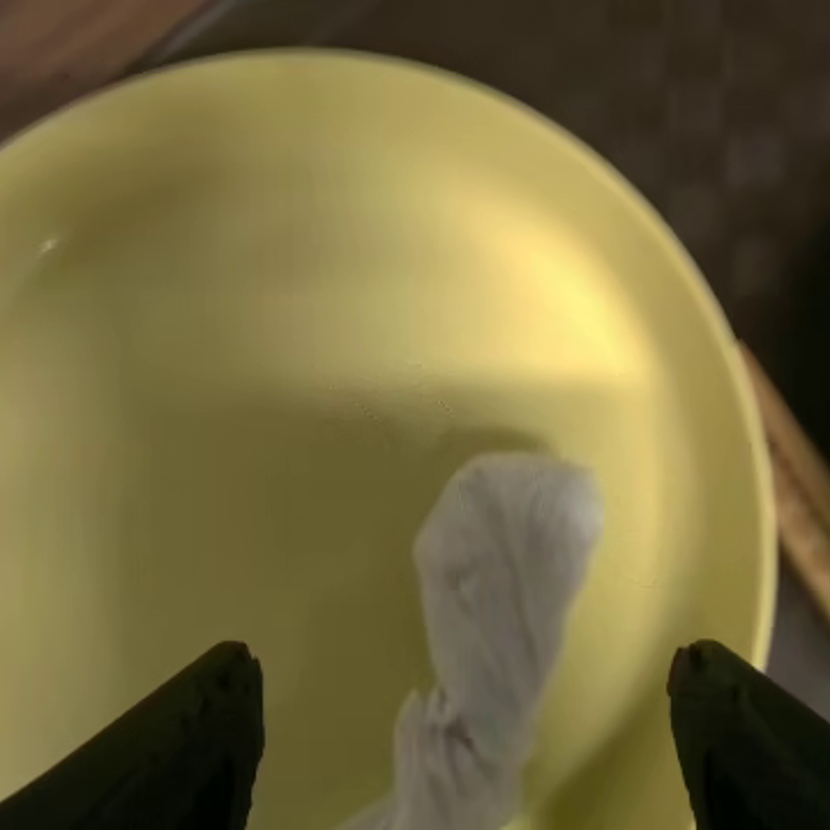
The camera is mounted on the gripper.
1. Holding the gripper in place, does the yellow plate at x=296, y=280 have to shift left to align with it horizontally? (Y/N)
N.
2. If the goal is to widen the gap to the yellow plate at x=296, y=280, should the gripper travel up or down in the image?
down
